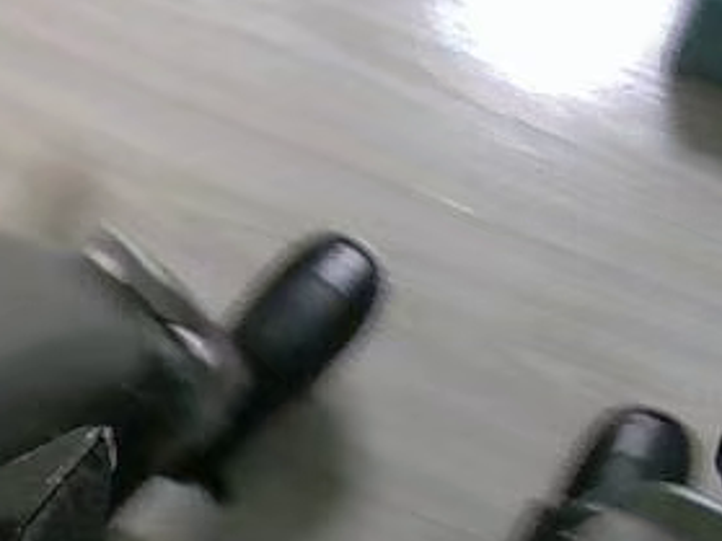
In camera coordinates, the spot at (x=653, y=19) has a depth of 24.0 in.
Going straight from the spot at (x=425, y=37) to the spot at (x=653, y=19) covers 5.1 in.
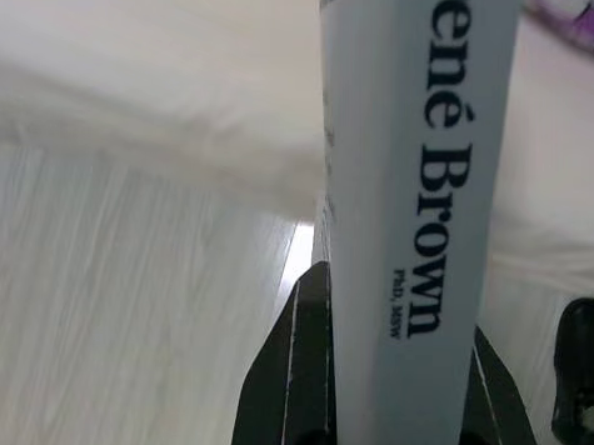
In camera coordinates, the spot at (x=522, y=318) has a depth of 25.5 in.
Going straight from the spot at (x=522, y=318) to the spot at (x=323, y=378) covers 25.9 in.
